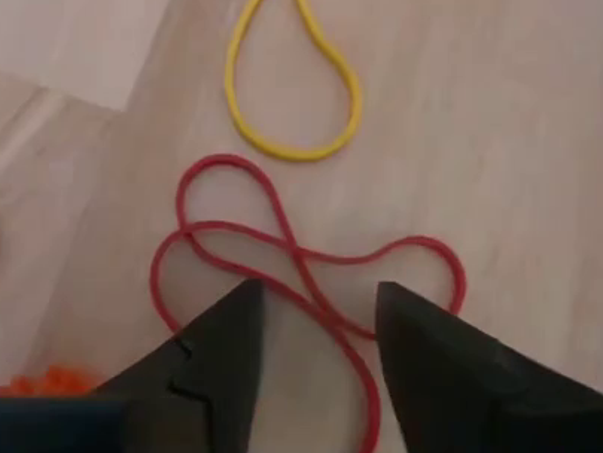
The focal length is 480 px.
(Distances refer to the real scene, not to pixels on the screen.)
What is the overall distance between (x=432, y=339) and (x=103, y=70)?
93 millimetres

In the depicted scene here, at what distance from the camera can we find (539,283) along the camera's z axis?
0.12 meters

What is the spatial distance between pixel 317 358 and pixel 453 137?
6.4 cm

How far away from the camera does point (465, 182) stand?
0.12m

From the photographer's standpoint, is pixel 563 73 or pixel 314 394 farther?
pixel 563 73

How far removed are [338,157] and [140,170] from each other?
0.05 metres

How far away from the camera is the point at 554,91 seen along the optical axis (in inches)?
5.15

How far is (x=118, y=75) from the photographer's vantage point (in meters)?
0.11

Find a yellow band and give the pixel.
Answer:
(288, 79)

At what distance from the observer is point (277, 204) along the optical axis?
112mm

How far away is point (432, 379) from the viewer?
76mm

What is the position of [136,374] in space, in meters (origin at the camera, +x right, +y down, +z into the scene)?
(-0.022, 0.019, 0.063)

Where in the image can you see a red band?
(302, 267)

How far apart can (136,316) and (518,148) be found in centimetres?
10.3

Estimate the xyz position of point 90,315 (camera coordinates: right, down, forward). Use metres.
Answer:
(-0.046, 0.019, 0.104)

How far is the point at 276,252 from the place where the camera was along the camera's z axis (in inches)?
4.41

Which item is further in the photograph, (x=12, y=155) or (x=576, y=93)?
(x=576, y=93)

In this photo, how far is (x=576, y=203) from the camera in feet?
0.42
